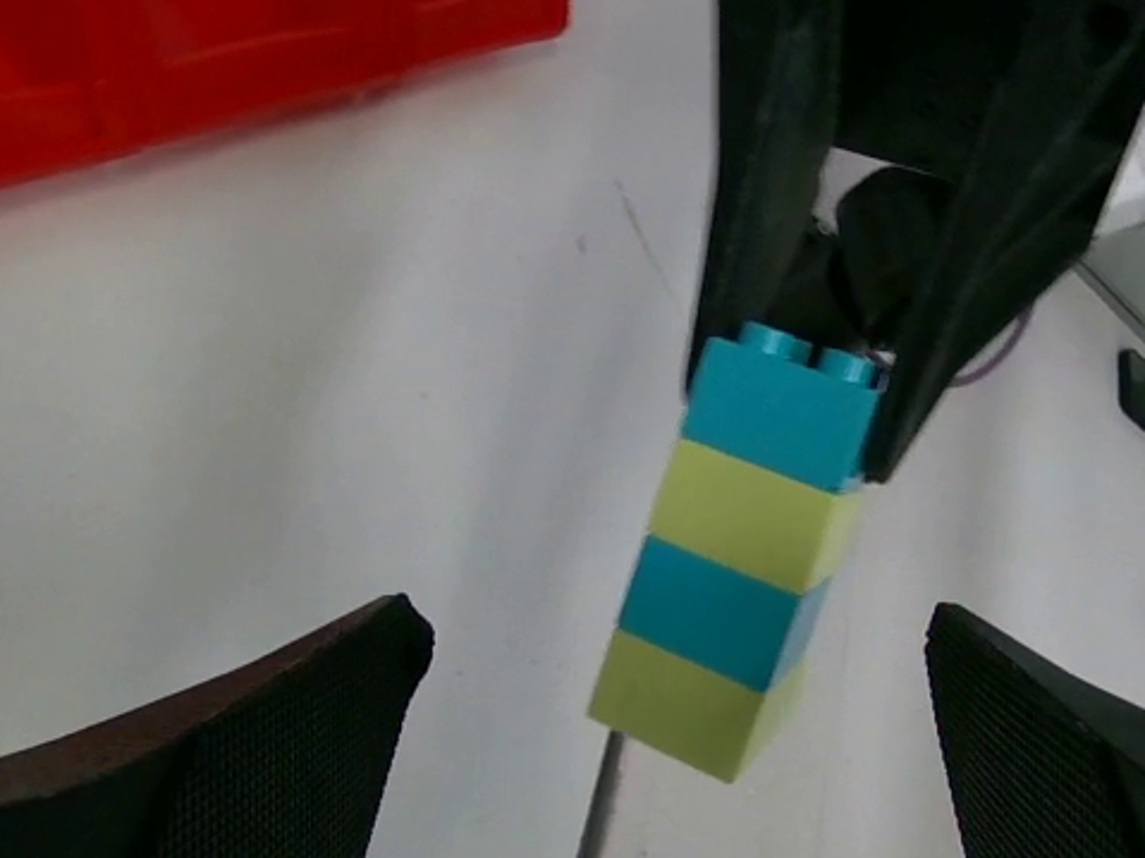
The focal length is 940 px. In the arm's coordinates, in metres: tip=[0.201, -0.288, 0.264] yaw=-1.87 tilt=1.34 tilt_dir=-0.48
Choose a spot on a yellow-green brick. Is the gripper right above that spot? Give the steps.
Yellow-green brick: at (732, 512)
Where the gripper would land: (267, 770)
Offset right in the image: about 0.012 m
Offset up in the image: about 0.021 m
Image right, in the arm's axes = (cos(yaw), sin(yaw)) = (cos(-1.87), sin(-1.87)) = (-0.295, -0.956)
Image up, in the arm's axes = (-sin(yaw), cos(yaw)) = (0.956, -0.295)
Move = offset right * image right + offset up * image up = 0.012 * (-0.295, -0.956) + 0.021 * (0.956, -0.295) = (0.017, -0.018) m
Goal = tip + move = (0.201, -0.288) + (0.017, -0.018) = (0.218, -0.306) m
Length of the move = sqrt(0.017^2 + (-0.018)^2) = 0.025 m
Lined up (within 0.02 m)? 0.025 >= 0.02, so no
